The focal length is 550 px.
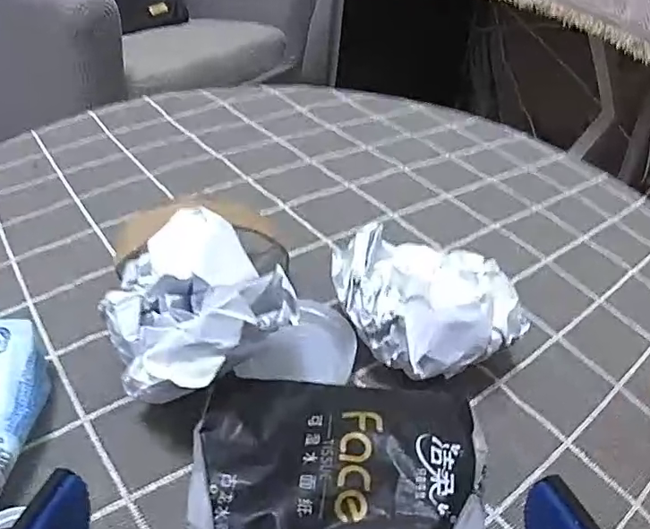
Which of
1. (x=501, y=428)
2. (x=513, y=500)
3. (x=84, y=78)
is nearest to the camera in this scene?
(x=513, y=500)

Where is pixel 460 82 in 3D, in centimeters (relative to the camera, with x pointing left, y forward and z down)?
(-44.6, 171.0, -60.6)

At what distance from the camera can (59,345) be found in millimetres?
175

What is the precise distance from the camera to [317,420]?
137mm

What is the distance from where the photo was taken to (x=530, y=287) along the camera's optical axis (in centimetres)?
22.6

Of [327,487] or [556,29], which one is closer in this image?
[327,487]

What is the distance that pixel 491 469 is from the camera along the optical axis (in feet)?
0.498

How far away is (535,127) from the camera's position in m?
1.472

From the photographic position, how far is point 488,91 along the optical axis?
1.615m

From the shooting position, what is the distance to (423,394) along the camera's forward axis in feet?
0.480

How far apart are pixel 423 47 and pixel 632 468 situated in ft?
5.308

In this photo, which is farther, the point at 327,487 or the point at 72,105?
the point at 72,105

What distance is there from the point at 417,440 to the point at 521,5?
3.325ft

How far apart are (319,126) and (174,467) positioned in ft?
0.808

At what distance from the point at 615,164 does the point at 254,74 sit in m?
0.823

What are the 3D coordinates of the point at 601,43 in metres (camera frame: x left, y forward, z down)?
(-0.549, 0.939, -0.452)

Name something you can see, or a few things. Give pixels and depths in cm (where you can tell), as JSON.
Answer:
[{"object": "grey checked cloth", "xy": [397, 160], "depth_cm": 31.0}, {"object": "brown cardboard ring", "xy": [147, 227]}, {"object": "grey armchair", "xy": [210, 47], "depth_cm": 101.5}, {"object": "clear plastic lid", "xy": [299, 348]}]

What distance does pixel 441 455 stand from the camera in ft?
0.427
